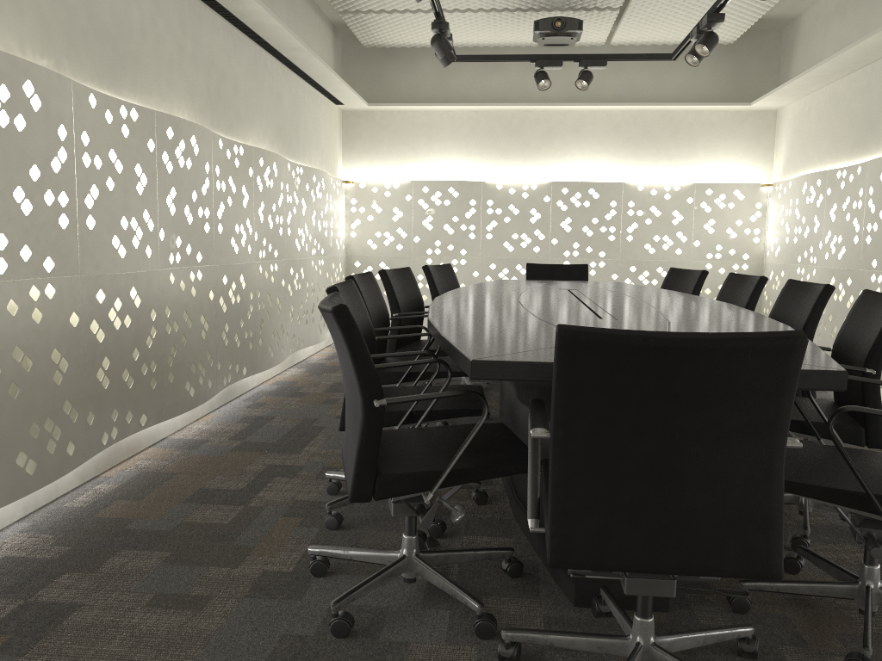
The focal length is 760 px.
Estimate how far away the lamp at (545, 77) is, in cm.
495.3
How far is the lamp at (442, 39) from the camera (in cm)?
415.5
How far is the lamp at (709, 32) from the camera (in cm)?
398.0
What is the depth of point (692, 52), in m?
4.138
